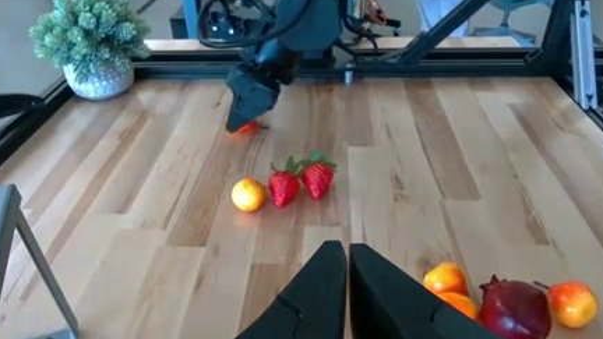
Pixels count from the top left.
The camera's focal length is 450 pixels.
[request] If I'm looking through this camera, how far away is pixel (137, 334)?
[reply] 33.3 centimeters
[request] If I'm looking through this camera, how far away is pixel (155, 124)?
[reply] 60.8 centimeters
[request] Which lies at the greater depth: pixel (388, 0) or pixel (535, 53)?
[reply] pixel (388, 0)
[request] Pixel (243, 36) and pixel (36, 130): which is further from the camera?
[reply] pixel (36, 130)
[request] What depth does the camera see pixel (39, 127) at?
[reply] 61.0 centimeters
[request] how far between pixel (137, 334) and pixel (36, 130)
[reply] 39.7 centimeters
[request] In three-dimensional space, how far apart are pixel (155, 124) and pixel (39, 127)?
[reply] 15.8 centimeters
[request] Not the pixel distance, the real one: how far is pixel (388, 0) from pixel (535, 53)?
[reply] 310.6 centimeters
